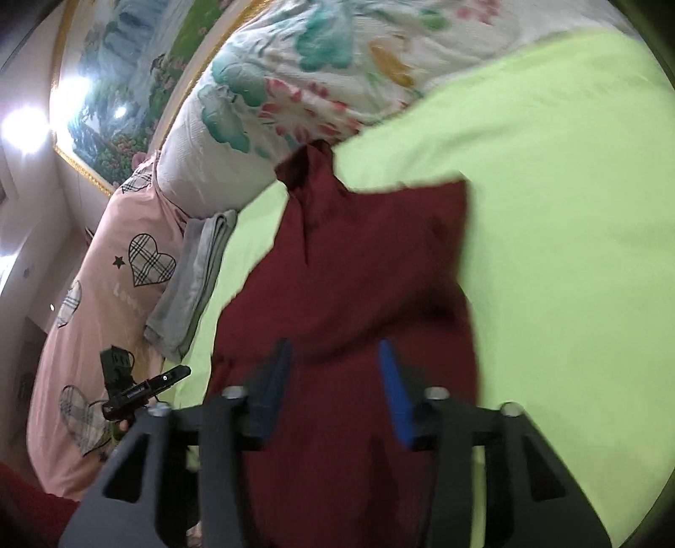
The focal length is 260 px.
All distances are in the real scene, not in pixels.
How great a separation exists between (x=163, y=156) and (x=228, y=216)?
1.029ft

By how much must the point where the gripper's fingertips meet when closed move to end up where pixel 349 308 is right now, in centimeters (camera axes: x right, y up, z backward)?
(1.2, 0.9, -11.9)

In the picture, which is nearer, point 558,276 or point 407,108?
point 558,276

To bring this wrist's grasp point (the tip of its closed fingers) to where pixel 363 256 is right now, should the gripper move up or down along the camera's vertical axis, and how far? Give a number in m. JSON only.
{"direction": "up", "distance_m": 0.062}

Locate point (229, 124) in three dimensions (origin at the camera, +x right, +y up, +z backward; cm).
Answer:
(-23.9, 35.2, -47.7)

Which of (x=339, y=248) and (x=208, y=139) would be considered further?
(x=208, y=139)

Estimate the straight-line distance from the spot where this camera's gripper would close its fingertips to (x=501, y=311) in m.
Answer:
0.131

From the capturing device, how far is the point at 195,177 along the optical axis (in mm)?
628

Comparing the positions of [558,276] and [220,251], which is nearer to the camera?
[558,276]

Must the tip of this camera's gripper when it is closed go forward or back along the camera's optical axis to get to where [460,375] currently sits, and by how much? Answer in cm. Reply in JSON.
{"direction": "forward", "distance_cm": 3.0}

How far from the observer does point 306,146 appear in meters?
0.489

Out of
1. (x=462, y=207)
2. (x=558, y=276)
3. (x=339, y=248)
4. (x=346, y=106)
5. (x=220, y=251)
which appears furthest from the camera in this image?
(x=220, y=251)

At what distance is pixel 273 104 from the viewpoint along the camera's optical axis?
0.432 meters

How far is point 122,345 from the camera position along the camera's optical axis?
54.7 centimetres

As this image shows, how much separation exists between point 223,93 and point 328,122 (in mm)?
243

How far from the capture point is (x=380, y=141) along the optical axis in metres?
0.408

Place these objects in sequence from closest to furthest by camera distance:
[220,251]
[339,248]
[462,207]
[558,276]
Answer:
[558,276]
[462,207]
[339,248]
[220,251]

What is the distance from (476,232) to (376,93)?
0.348 metres

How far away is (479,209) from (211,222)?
0.715 m

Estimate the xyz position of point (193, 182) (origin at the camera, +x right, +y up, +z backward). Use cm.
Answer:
(-41.6, 28.7, -64.3)

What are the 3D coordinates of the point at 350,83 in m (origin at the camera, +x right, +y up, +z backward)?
(0.027, 0.363, -0.380)

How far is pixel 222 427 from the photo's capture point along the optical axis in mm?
63

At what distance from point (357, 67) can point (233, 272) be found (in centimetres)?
51.1

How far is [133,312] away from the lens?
61.4 cm

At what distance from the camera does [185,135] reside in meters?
0.522

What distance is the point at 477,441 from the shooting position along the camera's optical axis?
0.065m

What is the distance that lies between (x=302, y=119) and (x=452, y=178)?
1.146 feet
